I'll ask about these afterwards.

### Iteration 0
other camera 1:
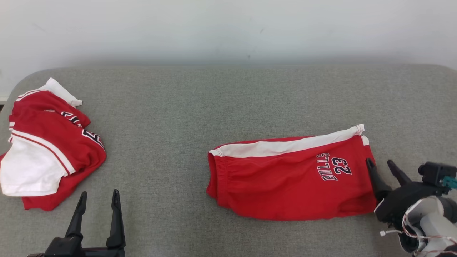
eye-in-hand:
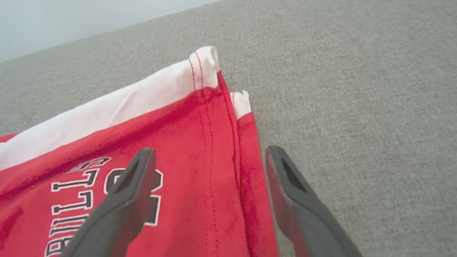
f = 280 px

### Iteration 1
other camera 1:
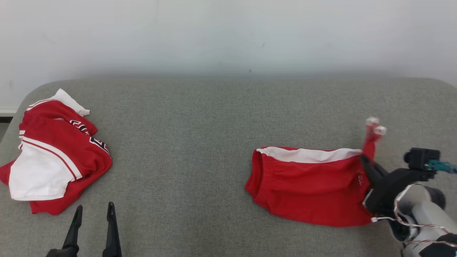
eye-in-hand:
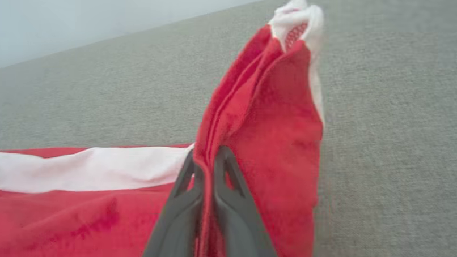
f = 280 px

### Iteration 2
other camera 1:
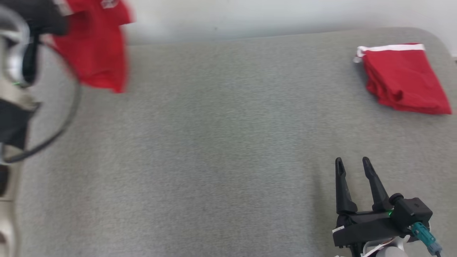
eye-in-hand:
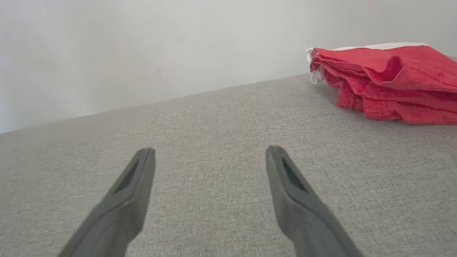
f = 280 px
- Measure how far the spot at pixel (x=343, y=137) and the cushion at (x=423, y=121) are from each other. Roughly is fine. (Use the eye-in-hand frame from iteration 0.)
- 43mm
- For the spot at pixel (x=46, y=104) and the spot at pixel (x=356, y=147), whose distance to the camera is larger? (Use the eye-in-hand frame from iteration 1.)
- The spot at pixel (x=46, y=104)
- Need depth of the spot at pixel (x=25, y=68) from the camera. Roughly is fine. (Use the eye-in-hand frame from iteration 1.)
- 395mm
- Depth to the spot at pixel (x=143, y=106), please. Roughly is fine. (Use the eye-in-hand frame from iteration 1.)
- 250mm
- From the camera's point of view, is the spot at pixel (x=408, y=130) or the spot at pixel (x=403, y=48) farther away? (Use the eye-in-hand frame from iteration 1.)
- The spot at pixel (x=403, y=48)
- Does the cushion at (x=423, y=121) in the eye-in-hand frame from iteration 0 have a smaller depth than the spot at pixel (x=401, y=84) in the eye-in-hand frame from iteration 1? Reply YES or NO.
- YES
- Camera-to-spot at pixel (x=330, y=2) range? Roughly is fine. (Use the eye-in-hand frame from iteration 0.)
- 259mm
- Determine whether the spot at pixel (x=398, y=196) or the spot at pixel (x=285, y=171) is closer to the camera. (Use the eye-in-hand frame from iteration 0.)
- The spot at pixel (x=285, y=171)
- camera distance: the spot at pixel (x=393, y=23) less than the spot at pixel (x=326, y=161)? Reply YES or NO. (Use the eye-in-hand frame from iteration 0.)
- NO
